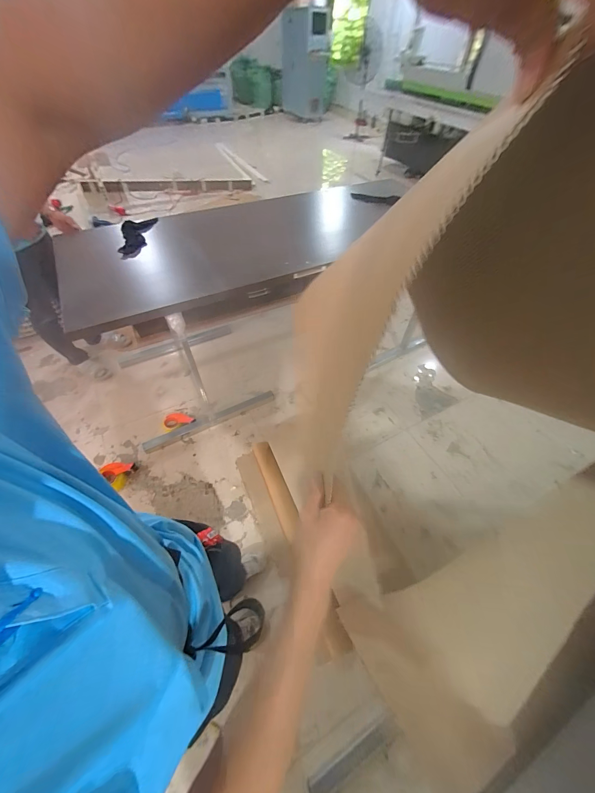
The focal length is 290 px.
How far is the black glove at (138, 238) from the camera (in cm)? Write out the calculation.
Endpoints: (129, 220), (129, 258)
Real span ~ 18.7 cm
Span in the image = 258 - 220 = 38 px
Depth = focal length * real span / span in the image = 290 * 18.7 / 38 = 142.7 cm
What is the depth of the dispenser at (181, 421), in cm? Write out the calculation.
Endpoints: (164, 425), (193, 417)
Real span ~ 18.4 cm
Span in the image = sqrt((193 - 164)**2 + (425 - 417)**2) = 30 px
Depth = focal length * real span / span in the image = 290 * 18.4 / 30 = 177.9 cm
